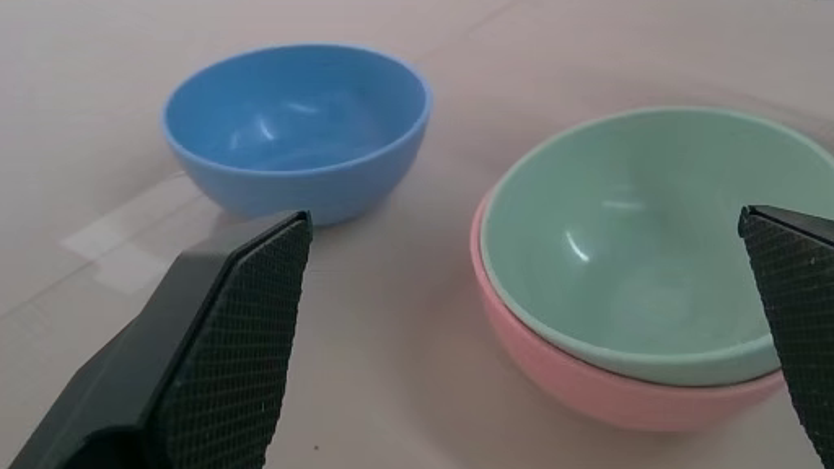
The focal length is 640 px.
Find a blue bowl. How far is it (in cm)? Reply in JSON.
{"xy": [282, 129], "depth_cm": 38.0}
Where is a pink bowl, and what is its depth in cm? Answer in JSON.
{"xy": [626, 403], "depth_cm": 20.2}
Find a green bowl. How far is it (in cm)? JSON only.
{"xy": [611, 248], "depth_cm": 29.2}
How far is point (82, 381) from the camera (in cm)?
6.1
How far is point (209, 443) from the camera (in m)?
0.07
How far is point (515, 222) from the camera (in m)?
0.26
